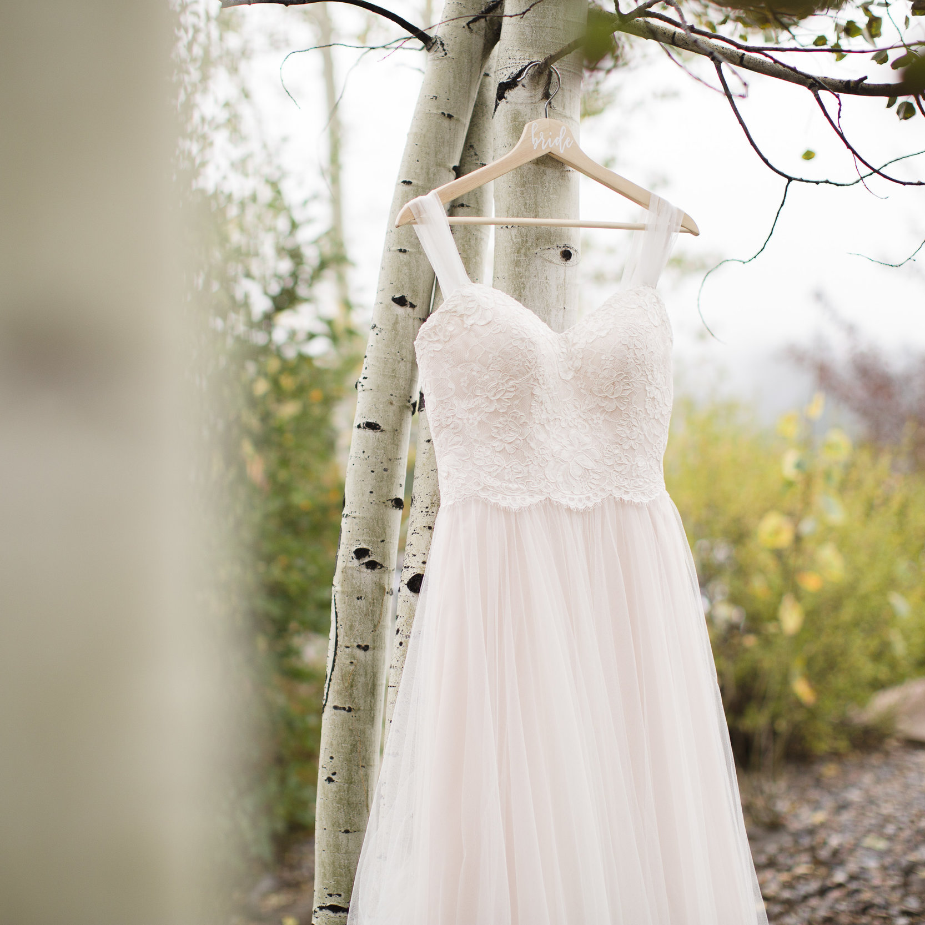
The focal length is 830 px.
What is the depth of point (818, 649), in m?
2.846
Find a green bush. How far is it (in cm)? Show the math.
Position in the image: (810, 571)
Endpoints: (738, 407), (849, 743)
Span in pixels = √((849 − 738)² + (743 − 407)²) = 354 px
Actual span ≈ 123.4 cm
Distance from the camera = focal length × actual span ÷ span in pixels = 830 × 123.4 ÷ 354 = 289.3 cm
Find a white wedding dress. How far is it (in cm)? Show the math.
Position in the image: (553, 638)
Endpoints: (431, 193), (559, 921)
Span in pixels = √((559 − 431)² + (921 − 193)²) = 739 px
Actual span ≈ 104.5 cm
Distance from the camera = focal length × actual span ÷ span in pixels = 830 × 104.5 ÷ 739 = 117.4 cm
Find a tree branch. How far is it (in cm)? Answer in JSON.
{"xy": [797, 74], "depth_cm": 135.4}
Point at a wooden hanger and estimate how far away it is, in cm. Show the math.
Position in the image: (564, 154)
Endpoints: (401, 210), (692, 218)
Span in pixels = √((692 − 401)² + (218 − 210)²) = 291 px
Actual span ≈ 44.7 cm
Distance from the camera = focal length × actual span ÷ span in pixels = 830 × 44.7 ÷ 291 = 127.5 cm
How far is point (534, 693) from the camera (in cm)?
113.9
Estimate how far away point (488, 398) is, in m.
1.202
